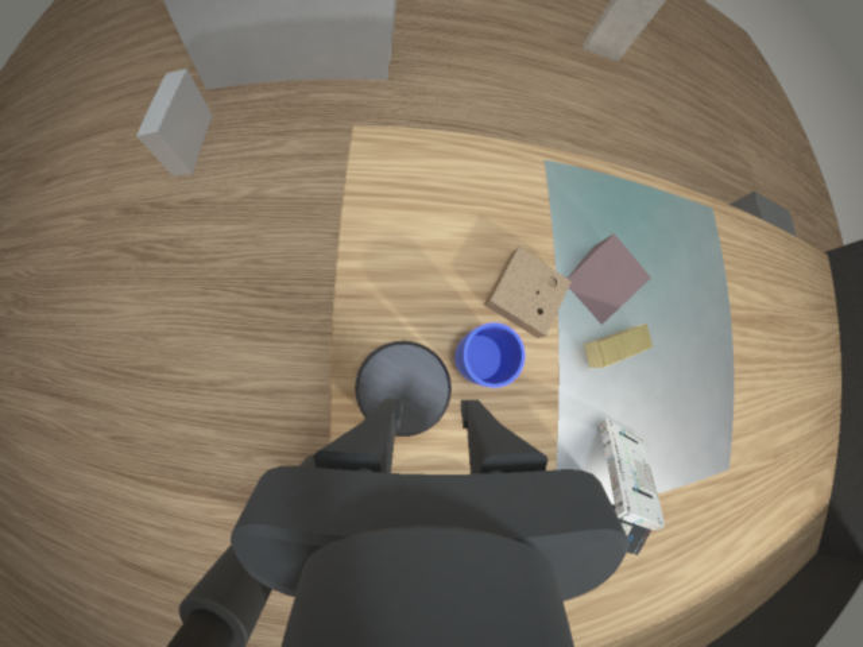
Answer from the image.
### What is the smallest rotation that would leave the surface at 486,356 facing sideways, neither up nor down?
Approximately 90°.

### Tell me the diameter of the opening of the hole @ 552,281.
Approximately 0.5 inches.

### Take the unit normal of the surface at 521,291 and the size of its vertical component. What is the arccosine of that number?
Approximately 0°.

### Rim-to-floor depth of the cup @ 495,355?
Approximately 1.9 inches.

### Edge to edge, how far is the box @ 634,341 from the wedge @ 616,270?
Approximately 0.5 inches.

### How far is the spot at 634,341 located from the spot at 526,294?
Approximately 5.4 inches.

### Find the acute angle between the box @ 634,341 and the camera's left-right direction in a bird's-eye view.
Approximately 15°.

